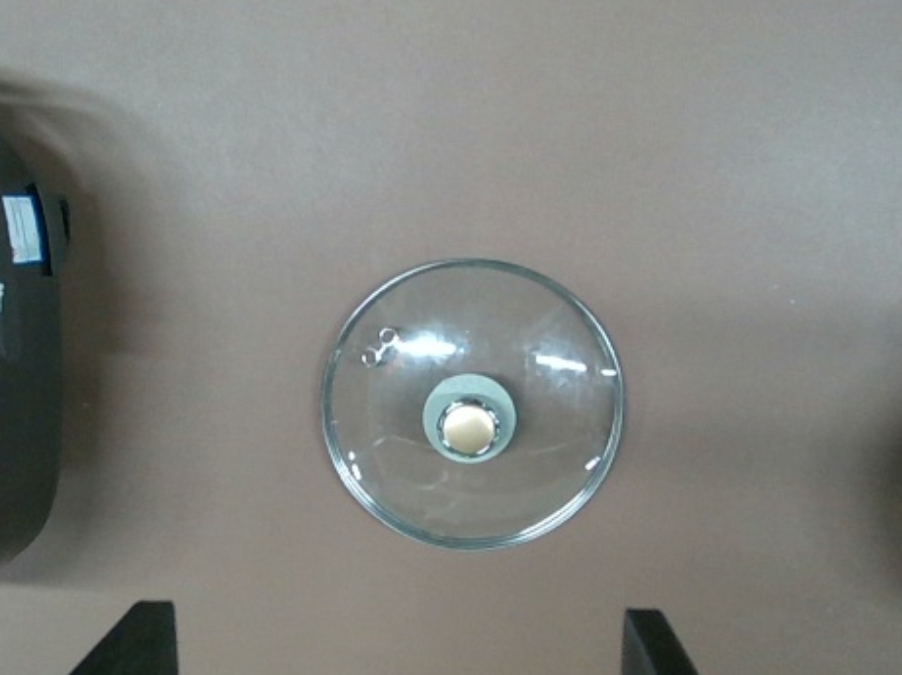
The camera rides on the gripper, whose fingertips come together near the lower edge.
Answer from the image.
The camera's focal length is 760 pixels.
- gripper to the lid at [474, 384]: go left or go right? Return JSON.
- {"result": "right"}
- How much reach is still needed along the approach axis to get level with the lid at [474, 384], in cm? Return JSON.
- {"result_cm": 42.0}
